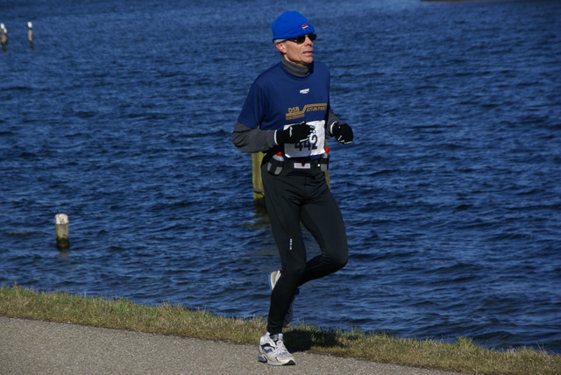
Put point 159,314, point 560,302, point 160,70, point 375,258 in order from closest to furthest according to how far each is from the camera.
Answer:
point 159,314 → point 560,302 → point 375,258 → point 160,70

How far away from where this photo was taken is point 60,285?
14.2 meters

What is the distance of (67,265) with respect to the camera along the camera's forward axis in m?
15.6

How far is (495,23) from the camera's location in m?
61.3

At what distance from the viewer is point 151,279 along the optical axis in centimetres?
1456

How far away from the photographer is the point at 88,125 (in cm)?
3133

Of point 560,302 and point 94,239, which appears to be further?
point 94,239

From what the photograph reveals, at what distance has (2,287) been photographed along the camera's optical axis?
9734mm

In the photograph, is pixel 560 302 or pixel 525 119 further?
pixel 525 119

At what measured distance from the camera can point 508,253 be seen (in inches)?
627

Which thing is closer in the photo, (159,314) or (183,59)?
(159,314)

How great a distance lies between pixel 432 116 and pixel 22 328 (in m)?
25.4

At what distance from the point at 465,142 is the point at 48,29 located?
56.9 meters

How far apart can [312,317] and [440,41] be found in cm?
4348

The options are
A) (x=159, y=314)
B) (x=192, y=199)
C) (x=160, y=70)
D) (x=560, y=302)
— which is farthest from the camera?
(x=160, y=70)

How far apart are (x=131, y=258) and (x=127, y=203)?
15.5 feet

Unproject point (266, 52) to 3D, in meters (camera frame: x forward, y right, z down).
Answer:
(51.47, -0.95, -8.90)

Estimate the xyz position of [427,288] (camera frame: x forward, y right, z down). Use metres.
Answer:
(13.99, 2.62, 1.81)

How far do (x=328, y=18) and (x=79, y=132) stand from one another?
46.7 meters

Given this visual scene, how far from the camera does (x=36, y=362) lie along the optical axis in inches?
252

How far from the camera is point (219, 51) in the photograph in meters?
53.5

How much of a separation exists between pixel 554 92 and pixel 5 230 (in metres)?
24.2

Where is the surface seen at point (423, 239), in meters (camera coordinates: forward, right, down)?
(16.98, 3.11, 1.13)
